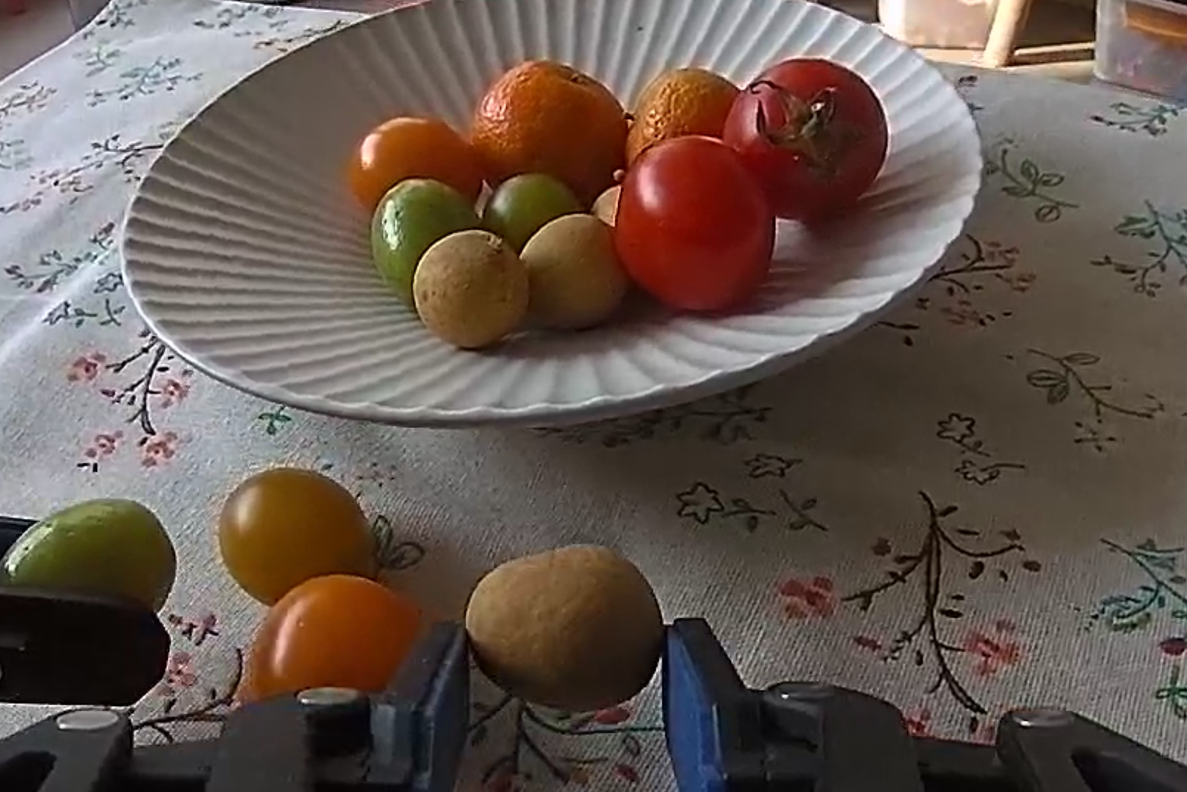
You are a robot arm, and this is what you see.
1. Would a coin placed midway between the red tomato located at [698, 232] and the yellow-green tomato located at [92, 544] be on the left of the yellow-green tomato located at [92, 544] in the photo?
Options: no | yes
no
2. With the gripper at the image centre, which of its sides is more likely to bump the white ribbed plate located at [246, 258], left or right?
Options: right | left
left
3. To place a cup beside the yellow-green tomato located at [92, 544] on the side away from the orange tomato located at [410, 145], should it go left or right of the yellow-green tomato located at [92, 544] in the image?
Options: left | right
left
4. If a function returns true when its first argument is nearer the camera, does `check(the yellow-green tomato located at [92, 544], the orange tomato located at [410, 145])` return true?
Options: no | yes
yes
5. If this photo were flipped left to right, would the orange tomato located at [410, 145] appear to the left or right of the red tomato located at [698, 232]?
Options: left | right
right
